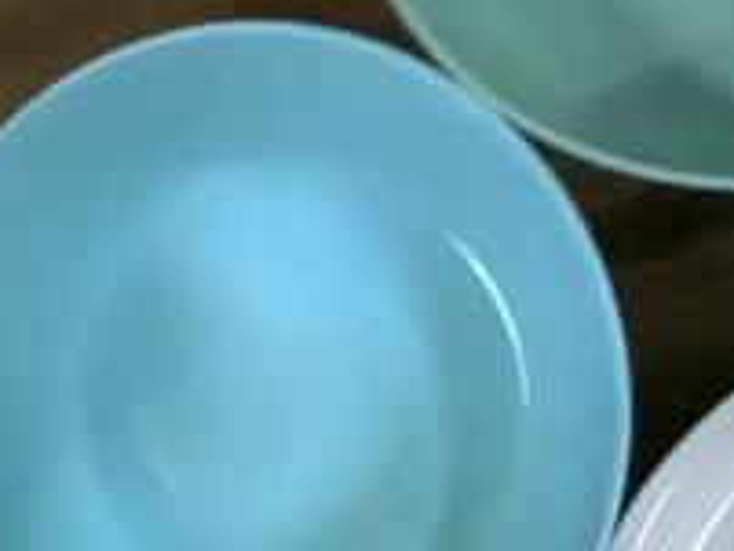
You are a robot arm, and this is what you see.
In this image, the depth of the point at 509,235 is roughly 199 millimeters.
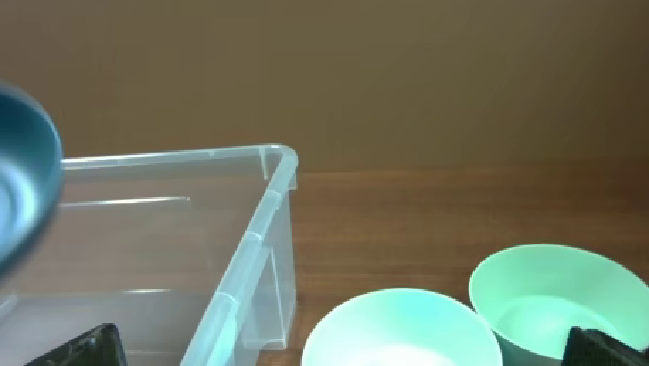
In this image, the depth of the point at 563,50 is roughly 529 millimeters.
